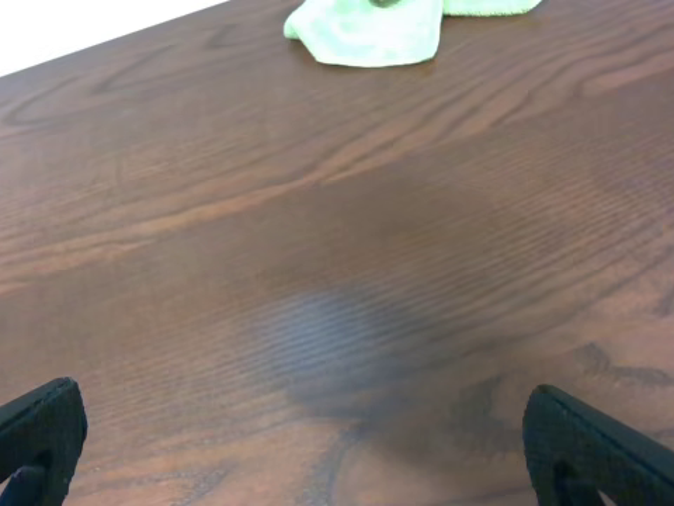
Input: how to center the jaws on the green cloth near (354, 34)? left or right, up or down, how much
Output: Right 5 centimetres, up 8 centimetres
Input: How much more must the gripper move forward for its fingers to be level with the green cloth?
Output: 42 centimetres
